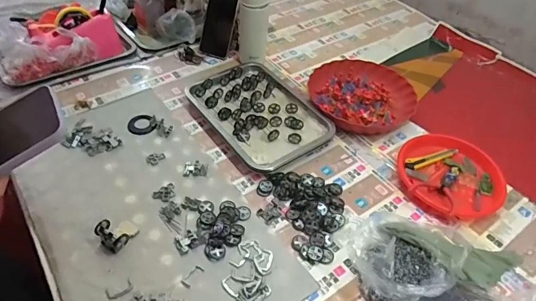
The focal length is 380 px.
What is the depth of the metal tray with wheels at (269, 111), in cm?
84.1
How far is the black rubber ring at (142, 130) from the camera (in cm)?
81.0
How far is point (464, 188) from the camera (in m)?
0.724
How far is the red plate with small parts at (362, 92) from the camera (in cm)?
88.8
